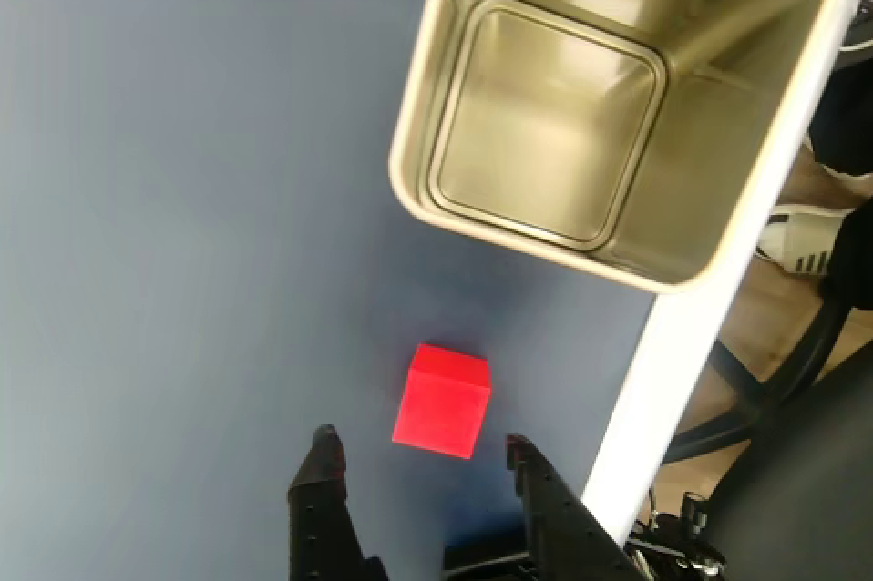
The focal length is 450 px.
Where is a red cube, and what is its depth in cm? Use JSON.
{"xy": [443, 399], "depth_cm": 17.1}
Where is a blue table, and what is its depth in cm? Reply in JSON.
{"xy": [106, 228], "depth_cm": 18.7}
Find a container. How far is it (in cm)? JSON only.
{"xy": [616, 81], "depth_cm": 17.4}
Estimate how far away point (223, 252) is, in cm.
19.0
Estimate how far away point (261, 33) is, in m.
0.173
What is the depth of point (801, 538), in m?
0.454
